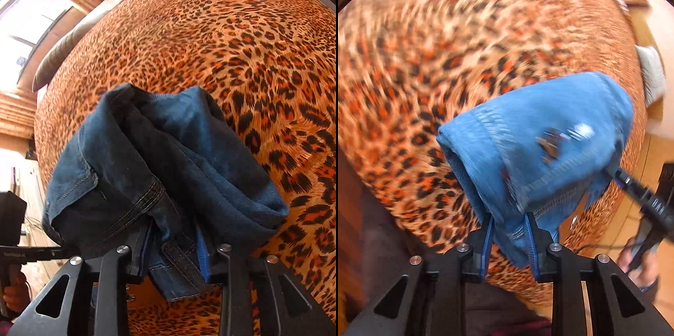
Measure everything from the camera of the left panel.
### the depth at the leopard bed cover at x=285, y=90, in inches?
~4 inches

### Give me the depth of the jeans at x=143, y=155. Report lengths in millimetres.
~105 millimetres

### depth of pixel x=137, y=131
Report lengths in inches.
~4 inches

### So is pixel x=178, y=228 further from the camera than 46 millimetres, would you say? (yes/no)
yes

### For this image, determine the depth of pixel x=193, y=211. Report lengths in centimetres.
~10 centimetres

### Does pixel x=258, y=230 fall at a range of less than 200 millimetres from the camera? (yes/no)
yes

